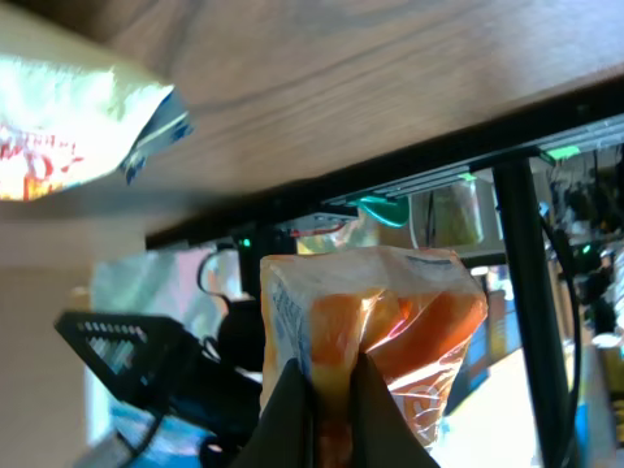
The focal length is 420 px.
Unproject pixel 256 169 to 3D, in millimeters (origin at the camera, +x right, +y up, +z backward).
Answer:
(-41, 48, -313)

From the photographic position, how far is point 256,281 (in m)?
0.416

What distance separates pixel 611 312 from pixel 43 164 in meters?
1.049

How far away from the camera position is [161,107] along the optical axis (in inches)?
5.12

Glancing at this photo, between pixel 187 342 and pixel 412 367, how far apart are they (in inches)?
10.72

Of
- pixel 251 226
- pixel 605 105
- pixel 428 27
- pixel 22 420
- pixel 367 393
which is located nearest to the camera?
pixel 367 393

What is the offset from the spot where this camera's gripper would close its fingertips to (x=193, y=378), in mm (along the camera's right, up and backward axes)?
(-98, -83, -248)

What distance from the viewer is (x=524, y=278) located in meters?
0.254

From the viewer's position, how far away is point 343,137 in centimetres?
26.7

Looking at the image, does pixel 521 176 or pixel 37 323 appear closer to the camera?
pixel 521 176

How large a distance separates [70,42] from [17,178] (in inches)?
1.87

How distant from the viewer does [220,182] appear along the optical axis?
0.338 metres

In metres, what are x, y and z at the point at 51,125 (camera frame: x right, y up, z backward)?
(-0.076, 0.032, -0.123)

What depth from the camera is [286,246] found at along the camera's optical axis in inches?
16.41

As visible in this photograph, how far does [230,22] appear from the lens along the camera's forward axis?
145 mm

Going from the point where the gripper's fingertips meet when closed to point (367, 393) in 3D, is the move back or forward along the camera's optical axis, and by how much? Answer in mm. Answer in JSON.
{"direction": "back", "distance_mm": 21}

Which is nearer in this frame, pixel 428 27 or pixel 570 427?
pixel 428 27

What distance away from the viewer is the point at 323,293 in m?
0.086

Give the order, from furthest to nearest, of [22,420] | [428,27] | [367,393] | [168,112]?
[22,420]
[428,27]
[168,112]
[367,393]

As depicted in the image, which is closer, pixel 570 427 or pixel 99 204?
pixel 570 427

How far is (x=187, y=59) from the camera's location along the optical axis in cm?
16.4

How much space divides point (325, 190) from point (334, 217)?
0.035 meters

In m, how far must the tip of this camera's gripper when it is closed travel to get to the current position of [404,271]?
0.034

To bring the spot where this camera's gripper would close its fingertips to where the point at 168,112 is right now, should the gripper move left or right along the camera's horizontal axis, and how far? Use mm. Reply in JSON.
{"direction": "left", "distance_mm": 47}

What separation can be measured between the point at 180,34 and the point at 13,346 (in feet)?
2.310

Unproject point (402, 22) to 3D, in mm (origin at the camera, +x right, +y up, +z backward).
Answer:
(34, 79, -155)

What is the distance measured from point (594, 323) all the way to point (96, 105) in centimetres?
106.6
